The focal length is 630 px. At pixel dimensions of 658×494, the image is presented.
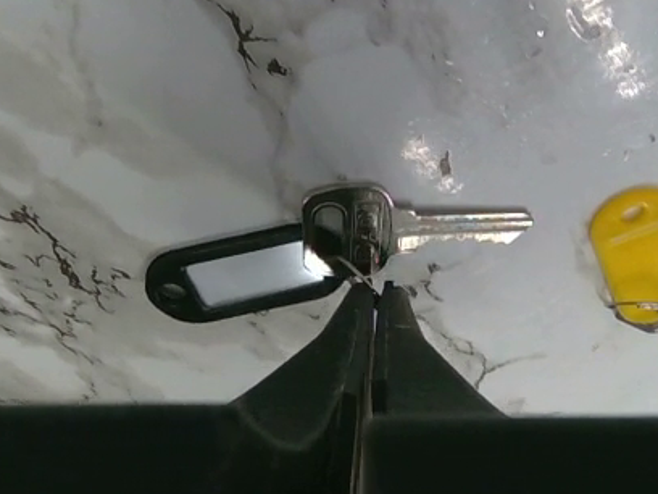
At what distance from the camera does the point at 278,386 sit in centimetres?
8.9

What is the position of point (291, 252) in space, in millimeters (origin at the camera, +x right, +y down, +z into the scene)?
(-8, 1, 149)

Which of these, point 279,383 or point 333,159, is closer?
point 279,383

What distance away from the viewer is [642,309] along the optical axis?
0.166 m

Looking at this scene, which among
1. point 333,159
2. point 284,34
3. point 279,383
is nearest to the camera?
point 279,383

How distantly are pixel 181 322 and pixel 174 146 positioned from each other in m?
0.055

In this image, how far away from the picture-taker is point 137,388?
0.631 feet

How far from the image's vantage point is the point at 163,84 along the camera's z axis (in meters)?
0.118

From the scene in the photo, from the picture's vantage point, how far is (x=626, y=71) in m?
0.116

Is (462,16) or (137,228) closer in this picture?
(462,16)

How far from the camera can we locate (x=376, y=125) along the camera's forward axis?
0.125m

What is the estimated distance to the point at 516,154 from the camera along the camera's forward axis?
0.130 m

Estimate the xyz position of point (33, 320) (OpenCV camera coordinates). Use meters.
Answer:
(-0.073, 0.018, 0.168)

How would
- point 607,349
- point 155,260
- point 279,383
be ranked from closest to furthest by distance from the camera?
point 279,383, point 155,260, point 607,349

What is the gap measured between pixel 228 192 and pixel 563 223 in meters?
0.078

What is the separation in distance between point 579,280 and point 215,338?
0.099 meters

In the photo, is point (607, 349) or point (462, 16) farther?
point (607, 349)

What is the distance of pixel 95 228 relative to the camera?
0.475 feet

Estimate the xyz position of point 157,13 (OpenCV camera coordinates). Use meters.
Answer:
(-0.029, -0.039, 0.108)

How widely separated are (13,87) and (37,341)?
3.11 inches

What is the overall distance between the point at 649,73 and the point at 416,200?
55mm

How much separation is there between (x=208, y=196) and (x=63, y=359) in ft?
0.246

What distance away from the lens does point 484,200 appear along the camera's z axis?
0.460 feet
